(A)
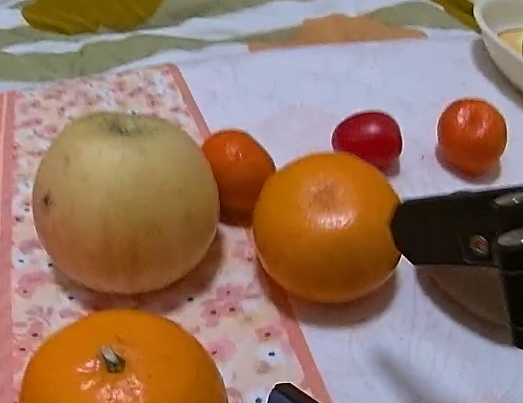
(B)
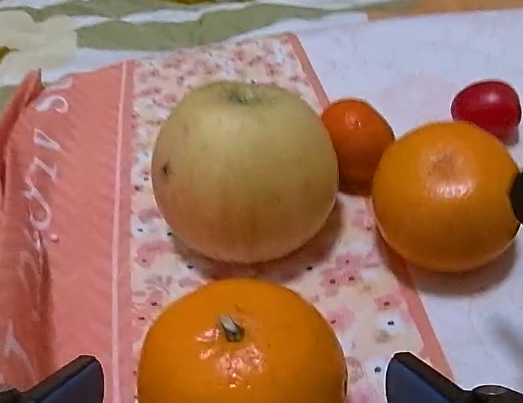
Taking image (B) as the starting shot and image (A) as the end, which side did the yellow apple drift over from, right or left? right
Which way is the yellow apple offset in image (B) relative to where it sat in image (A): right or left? right
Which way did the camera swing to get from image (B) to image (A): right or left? right
